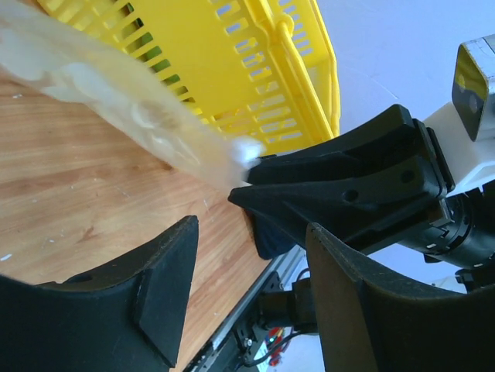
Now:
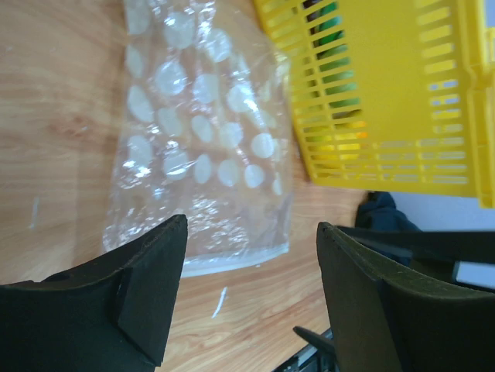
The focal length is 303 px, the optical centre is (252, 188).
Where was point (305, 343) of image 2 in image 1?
[217, 325]
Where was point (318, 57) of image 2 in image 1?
[123, 37]
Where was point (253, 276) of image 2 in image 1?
hidden
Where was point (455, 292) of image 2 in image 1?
on the gripper
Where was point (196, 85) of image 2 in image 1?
out of view
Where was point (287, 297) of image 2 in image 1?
hidden
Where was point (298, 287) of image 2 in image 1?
hidden
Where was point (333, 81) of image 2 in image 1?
[147, 61]
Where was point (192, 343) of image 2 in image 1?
out of view
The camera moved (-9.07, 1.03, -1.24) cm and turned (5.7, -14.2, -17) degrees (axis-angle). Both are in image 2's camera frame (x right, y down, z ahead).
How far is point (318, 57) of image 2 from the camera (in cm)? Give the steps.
In image 1: (123, 37)
Lens distortion: small
With the camera's turn undone = (123, 37) rotated by (-5.7, 14.2, 17) degrees = (247, 62)
Disparity in x = 247 − 318 = -71 px
Pixels from centre = 247 − 252 = -5 px
Depth = (focal length × move right − pixels from centre × move ahead) ÷ disparity = (303 × (-9.07) − (-5) × (-1.24)) ÷ (-71) = (-2748.21 − 6.2) ÷ (-71) = -2754.41 ÷ (-71) = 38.8 cm
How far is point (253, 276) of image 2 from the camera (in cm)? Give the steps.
In image 1: hidden, so can't triangulate
Depth ≈ 36.8 cm
